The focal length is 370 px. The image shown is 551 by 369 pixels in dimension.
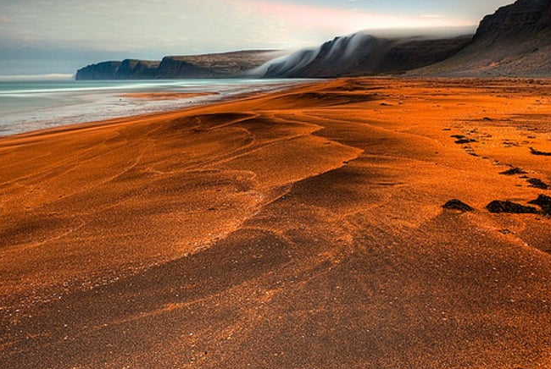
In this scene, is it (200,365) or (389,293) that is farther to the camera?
(389,293)

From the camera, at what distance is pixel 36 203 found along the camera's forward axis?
22.6 feet

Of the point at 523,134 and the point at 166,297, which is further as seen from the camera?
the point at 523,134

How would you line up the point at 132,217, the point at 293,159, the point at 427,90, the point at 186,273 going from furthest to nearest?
the point at 427,90, the point at 293,159, the point at 132,217, the point at 186,273

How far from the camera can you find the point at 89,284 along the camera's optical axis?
3994mm

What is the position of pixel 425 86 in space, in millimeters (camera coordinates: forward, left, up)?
(43888, -17793, 11595)

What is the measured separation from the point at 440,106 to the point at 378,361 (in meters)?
20.5

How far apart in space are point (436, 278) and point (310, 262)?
4.33 feet

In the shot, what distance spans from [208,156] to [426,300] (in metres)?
6.99

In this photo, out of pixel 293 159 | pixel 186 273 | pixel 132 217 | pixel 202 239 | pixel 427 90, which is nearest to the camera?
pixel 186 273

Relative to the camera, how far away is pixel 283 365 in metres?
2.76

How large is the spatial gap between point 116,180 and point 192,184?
1891 millimetres

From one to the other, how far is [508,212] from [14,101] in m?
61.3

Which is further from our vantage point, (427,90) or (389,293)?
(427,90)

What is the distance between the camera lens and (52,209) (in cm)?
650

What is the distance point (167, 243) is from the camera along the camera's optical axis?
4900 mm

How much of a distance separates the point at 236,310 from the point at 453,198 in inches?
165

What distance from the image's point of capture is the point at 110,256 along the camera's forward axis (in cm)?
460

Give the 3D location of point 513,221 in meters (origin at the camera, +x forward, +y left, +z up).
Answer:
(5.02, -3.21, -0.49)

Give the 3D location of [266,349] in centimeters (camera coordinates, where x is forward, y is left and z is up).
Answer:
(292, 7, -129)

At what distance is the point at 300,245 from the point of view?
4612 mm

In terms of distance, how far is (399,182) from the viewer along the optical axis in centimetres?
682

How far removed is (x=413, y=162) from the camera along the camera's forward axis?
8.13m
